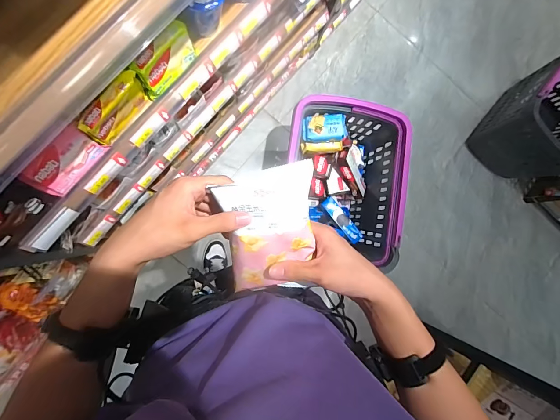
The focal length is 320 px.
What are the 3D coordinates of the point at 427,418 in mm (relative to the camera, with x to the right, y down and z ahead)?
(167, 237, 363)

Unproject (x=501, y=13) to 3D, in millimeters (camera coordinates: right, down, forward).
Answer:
(1207, -1068, 1739)

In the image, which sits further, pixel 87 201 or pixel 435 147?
pixel 435 147

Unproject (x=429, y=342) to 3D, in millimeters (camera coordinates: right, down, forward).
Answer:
(172, 151, 367)

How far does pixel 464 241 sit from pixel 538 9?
134.7 centimetres

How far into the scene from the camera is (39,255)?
0.631m

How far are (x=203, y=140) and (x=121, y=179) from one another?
1.307 ft

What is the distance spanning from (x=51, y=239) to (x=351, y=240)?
100.2cm

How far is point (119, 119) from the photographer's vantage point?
0.597 metres

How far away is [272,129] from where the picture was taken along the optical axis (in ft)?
5.077

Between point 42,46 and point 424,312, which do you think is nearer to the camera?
point 42,46

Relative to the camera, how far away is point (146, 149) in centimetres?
77.8

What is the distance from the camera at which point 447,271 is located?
1662mm

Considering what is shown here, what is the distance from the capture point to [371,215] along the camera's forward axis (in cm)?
126.7

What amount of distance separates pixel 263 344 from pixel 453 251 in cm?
161.5

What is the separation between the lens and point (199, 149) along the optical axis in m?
1.143

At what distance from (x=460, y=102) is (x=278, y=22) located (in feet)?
4.195

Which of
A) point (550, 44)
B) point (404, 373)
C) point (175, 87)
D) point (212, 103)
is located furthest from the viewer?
point (550, 44)

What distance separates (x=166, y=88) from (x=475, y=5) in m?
1.875

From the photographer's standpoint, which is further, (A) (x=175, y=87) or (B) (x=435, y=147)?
(B) (x=435, y=147)

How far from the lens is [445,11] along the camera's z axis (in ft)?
5.622

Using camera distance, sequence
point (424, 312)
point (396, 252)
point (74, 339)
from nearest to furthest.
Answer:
point (74, 339)
point (396, 252)
point (424, 312)

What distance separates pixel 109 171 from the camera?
643 mm
